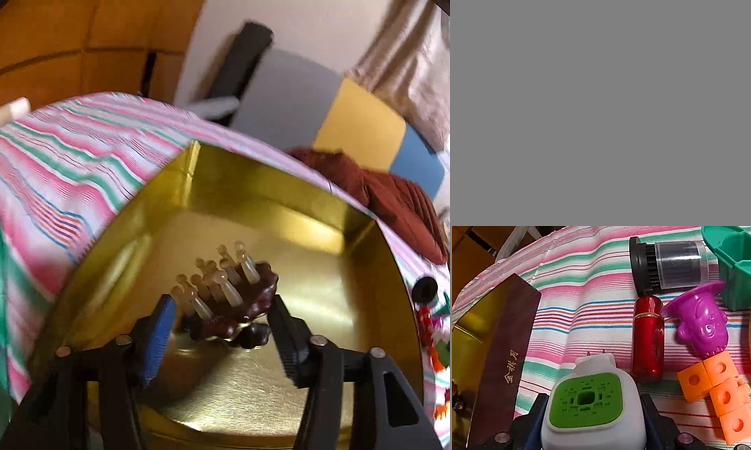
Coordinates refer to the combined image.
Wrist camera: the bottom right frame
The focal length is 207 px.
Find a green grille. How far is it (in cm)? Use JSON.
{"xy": [591, 411], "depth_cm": 8.8}
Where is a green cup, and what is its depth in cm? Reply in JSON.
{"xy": [744, 267], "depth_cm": 9.4}
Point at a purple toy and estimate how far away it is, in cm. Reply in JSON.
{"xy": [702, 320], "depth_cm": 12.2}
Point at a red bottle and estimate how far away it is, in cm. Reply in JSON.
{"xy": [647, 340], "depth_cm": 14.8}
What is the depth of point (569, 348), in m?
0.22
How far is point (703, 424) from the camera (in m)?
0.12
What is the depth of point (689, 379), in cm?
12.3
